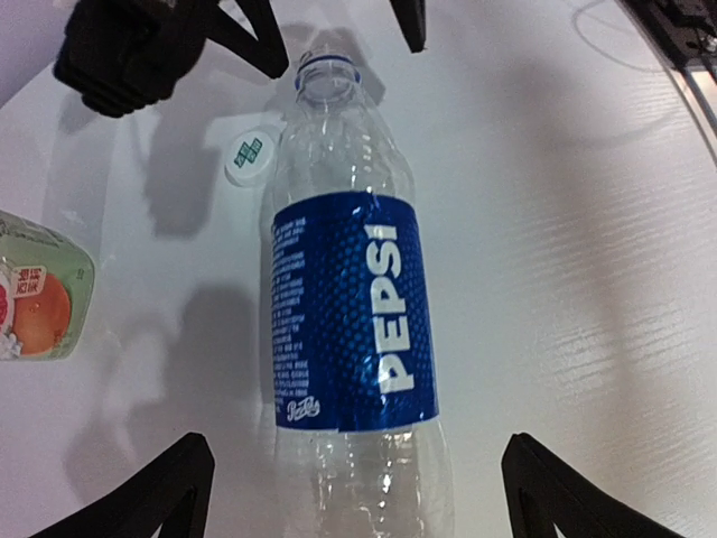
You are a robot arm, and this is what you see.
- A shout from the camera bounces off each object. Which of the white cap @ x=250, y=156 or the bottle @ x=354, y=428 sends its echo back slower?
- the white cap
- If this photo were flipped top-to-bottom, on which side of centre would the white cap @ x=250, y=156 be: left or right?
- left
